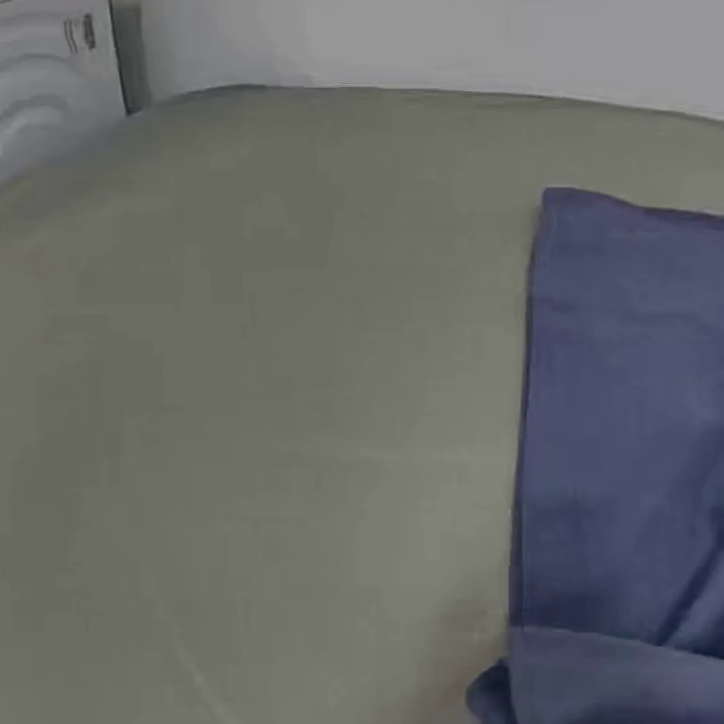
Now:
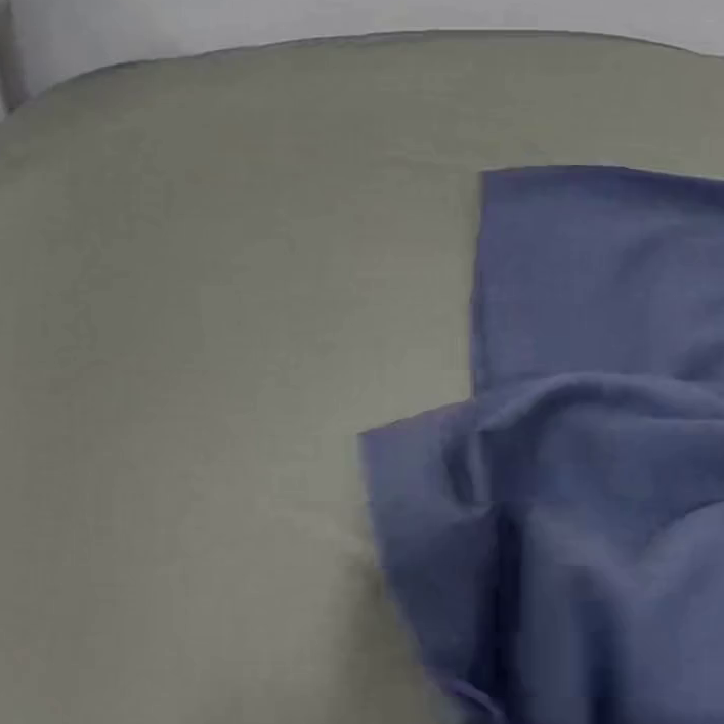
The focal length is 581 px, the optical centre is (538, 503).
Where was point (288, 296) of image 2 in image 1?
[284, 426]
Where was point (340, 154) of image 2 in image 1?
[396, 247]
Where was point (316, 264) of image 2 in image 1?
[323, 390]
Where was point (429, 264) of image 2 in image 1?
[432, 412]
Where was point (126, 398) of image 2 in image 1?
[113, 508]
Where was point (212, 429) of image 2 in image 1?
[174, 568]
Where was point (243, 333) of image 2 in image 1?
[231, 461]
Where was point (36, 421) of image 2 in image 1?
[38, 504]
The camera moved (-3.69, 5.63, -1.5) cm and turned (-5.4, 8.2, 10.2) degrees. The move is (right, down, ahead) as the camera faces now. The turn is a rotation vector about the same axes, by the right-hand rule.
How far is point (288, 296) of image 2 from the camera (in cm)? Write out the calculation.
Match in image 1: (284, 426)
Lens distortion: too large to triangulate
Depth by eye ≈ 21.9 cm
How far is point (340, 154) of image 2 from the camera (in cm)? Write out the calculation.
Match in image 1: (396, 247)
Lens distortion: too large to triangulate
Depth by eye ≈ 31.7 cm
